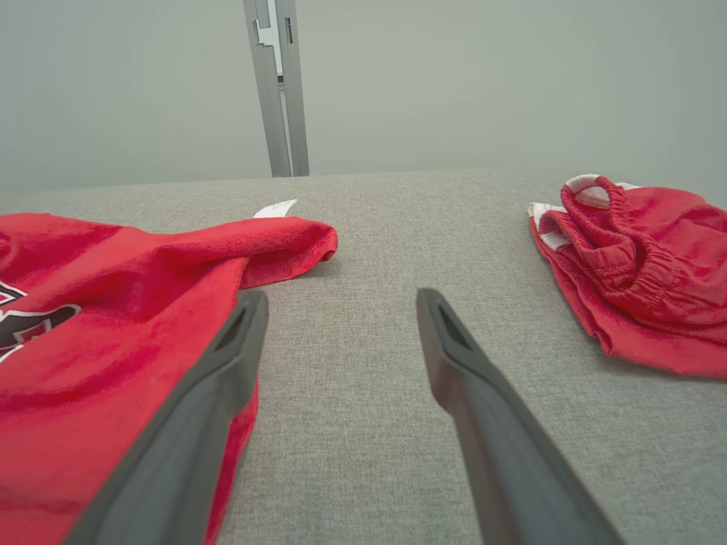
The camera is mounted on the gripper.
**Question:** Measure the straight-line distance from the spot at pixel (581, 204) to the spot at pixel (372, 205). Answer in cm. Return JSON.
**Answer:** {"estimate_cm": 16.9}

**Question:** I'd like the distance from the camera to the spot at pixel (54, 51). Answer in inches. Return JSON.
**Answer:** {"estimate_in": 22.1}

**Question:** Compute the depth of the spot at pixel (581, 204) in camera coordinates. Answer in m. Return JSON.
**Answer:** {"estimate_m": 0.301}

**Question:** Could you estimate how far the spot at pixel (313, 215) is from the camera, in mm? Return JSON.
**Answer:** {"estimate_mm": 339}

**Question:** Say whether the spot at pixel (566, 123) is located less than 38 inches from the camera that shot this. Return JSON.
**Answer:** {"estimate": true}

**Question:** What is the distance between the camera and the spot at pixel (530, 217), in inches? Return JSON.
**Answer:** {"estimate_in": 12.8}

